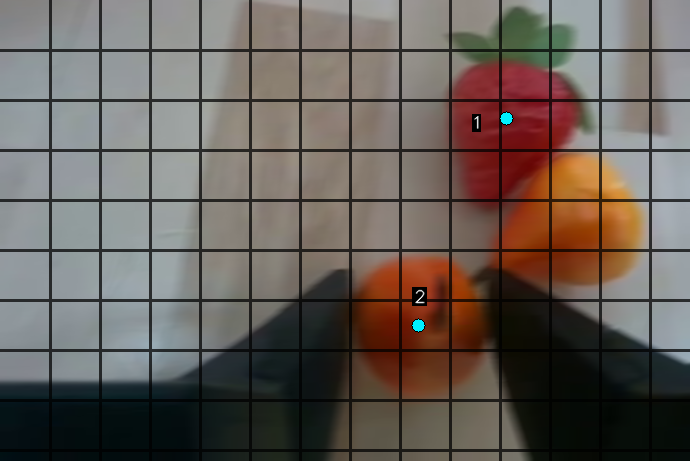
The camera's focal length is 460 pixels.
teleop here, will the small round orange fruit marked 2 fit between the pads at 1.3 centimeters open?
No.
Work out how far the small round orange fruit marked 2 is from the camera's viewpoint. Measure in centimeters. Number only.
9.1
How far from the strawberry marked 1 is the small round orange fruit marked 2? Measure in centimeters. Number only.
5.1
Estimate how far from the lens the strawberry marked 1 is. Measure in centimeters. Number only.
10.6
